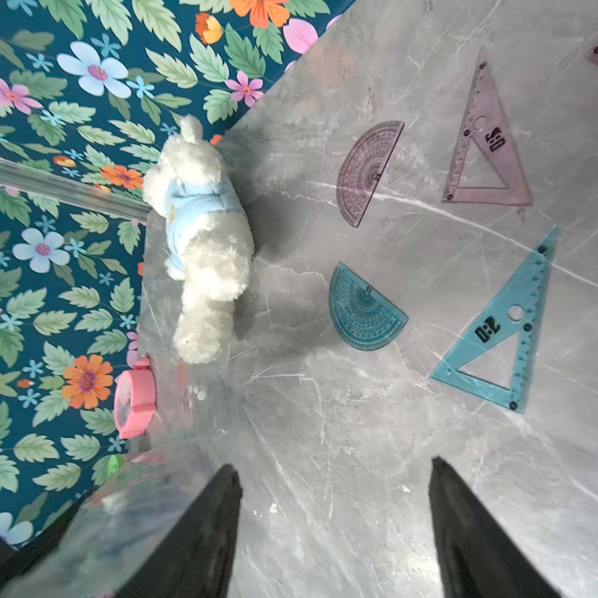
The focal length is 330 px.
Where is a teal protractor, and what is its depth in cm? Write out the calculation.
Pixel: (368, 318)
Edge pixels: (339, 334), (375, 290)
Size in pixels = √((375 - 339)² + (334 - 290)²) = 57 px
True size ≈ 5.5 cm
Depth = focal length × true size / size in pixels = 330 × 5.5 / 57 = 31.8 cm
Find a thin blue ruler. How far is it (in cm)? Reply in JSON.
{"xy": [497, 325], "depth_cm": 23.5}
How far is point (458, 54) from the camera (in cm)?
28.4
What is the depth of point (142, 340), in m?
0.728
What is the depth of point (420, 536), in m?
0.253
